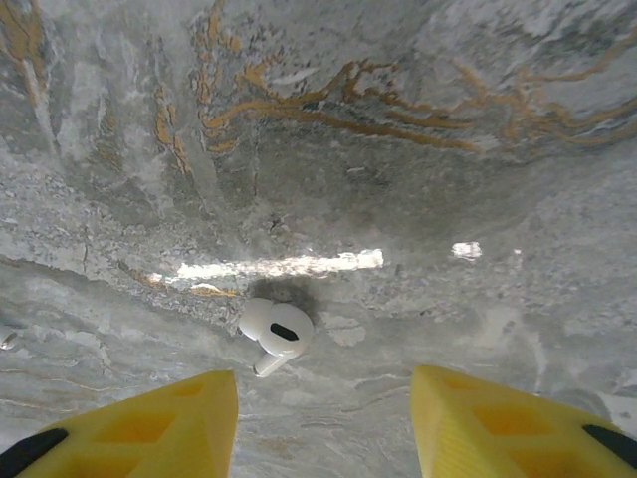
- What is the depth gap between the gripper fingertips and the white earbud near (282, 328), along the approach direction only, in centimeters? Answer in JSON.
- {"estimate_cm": 1.9}
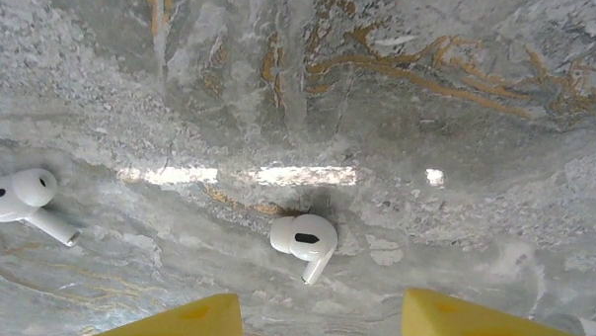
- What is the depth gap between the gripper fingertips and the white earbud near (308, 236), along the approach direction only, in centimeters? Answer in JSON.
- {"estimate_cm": 3.6}
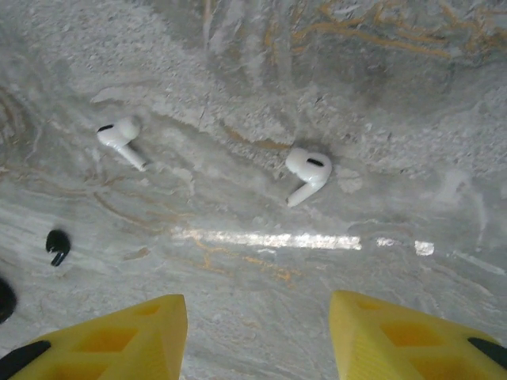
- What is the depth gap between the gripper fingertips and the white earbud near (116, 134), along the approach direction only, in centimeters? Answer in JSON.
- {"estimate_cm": 9.6}
